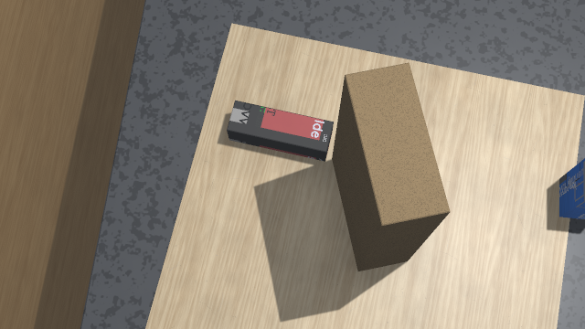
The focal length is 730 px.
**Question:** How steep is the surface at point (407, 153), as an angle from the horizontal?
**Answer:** roughly 0 deg

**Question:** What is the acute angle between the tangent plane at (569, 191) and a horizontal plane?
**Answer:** roughly 90 deg

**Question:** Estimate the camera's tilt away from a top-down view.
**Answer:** roughly 17 deg

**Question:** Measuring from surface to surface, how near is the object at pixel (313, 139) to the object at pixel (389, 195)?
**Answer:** roughly 6 millimeters

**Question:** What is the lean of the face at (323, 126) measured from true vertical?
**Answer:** roughly 90 deg

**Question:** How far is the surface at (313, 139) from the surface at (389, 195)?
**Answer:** roughly 232 millimeters

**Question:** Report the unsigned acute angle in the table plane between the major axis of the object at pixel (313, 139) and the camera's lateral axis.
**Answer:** roughly 13 deg

